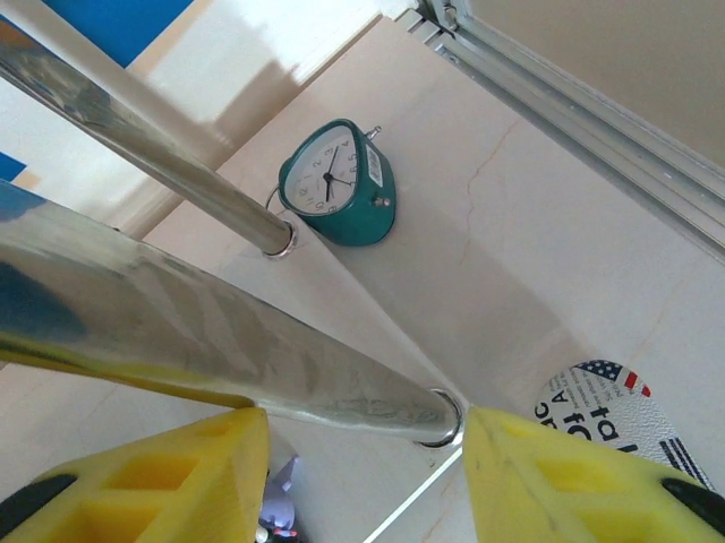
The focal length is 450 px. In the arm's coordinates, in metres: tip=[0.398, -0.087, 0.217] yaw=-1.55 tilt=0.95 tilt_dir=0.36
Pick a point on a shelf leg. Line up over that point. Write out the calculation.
Shelf leg: at (227, 351)
Spot straight below the gripper: (511, 452)
Offset right in the picture ≈ -0.020 m
Offset up in the picture ≈ 0.014 m
Picture right, in the arm's axes = (cos(yaw), sin(yaw)) = (cos(-1.55), sin(-1.55)) = (0.021, -1.000)
Picture up, in the arm's axes = (-sin(yaw), cos(yaw)) = (1.000, 0.021)
Move = offset right × picture right + offset up × picture up = -0.020 × (0.021, -1.000) + 0.014 × (1.000, 0.021) = (0.014, 0.020) m
New position = tip + move = (0.398, -0.087) + (0.014, 0.020) = (0.412, -0.067) m
Distance to move = √(0.014² + 0.020²) = 0.024 m
Lined up before moving (within 0.02 m)? 0.024 ≥ 0.02, so no
